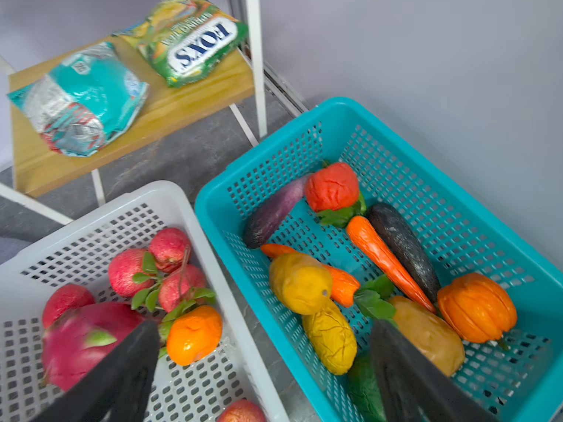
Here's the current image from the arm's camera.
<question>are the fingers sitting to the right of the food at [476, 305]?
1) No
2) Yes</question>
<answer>1)</answer>
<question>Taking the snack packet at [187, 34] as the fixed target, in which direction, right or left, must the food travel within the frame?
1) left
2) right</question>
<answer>1)</answer>
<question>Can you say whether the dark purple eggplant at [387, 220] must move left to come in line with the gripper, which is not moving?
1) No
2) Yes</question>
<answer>2)</answer>
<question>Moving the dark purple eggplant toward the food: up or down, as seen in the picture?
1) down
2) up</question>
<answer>1)</answer>
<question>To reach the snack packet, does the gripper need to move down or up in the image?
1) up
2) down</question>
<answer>1)</answer>
